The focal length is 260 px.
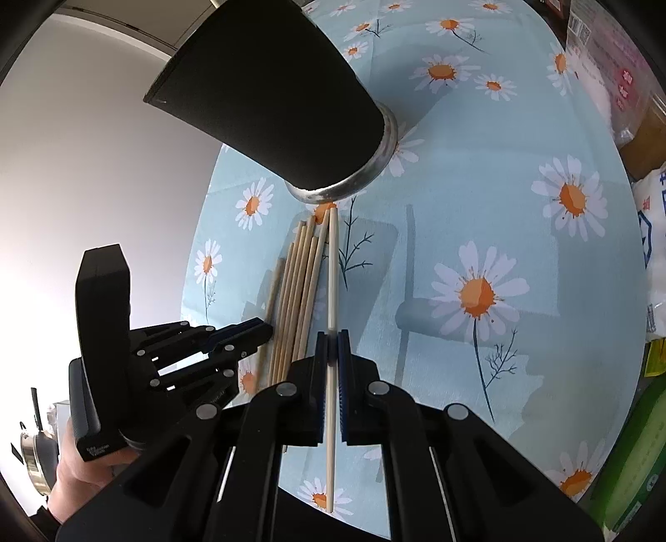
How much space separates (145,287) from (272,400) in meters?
1.13

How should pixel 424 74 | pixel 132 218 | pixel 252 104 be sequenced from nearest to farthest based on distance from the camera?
pixel 252 104 < pixel 424 74 < pixel 132 218

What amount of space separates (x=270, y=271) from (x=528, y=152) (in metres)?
0.24

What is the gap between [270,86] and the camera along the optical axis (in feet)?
0.34

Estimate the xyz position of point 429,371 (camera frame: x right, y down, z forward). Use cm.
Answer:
(6.2, 5.9, 14.5)

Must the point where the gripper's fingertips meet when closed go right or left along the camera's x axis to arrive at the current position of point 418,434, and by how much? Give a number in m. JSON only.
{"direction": "right", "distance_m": 0.023}

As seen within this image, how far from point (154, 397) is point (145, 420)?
0.02 meters

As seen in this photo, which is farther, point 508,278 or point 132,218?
point 132,218

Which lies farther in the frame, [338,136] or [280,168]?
[280,168]

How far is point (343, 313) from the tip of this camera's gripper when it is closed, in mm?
57

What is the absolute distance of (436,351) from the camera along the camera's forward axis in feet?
0.48

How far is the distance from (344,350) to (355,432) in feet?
0.14

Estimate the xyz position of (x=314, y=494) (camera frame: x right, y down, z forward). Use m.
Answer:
(-0.015, 0.195, 0.167)

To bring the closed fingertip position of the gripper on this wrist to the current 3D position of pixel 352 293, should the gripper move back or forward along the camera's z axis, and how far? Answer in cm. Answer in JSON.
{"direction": "forward", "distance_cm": 5.5}

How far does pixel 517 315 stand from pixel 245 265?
9.55 inches

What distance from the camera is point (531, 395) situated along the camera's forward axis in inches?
4.13

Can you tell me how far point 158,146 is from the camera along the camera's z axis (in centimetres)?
78.9

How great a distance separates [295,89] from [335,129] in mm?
43

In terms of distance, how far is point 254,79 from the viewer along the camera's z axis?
9.6 centimetres

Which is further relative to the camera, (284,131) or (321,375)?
(284,131)

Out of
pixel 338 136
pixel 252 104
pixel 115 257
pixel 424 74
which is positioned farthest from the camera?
pixel 424 74

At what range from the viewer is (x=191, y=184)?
0.91 m

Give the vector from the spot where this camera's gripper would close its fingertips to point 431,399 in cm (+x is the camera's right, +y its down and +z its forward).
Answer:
(6.3, 4.1, 1.1)

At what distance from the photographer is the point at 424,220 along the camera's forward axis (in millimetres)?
162

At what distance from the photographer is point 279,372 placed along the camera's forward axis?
207 millimetres

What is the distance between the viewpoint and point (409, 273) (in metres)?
0.16

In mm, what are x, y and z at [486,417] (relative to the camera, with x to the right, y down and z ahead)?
(96, 87, 118)
